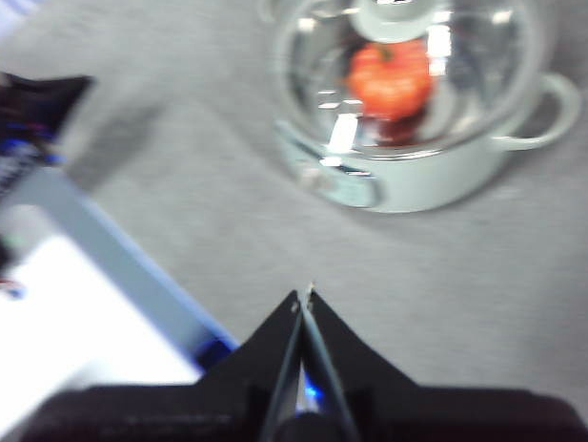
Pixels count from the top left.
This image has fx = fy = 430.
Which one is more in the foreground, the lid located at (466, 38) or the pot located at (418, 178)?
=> The pot
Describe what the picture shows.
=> A pale two-handled pot with a clear lid holds an orange-red pumpkin-like object on a grey surface, with a dark gripper at the bottom and a bright white object at the lower left.
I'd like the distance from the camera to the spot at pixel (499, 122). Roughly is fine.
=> 0.33 m
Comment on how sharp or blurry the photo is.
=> The photo is soft and somewhat blurry, with some bright glare.
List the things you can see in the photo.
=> A pale pot with a clear lid, an orange-red pumpkin-like object, a grey surface, a white and blue-edged object, and dark gripper jaws.
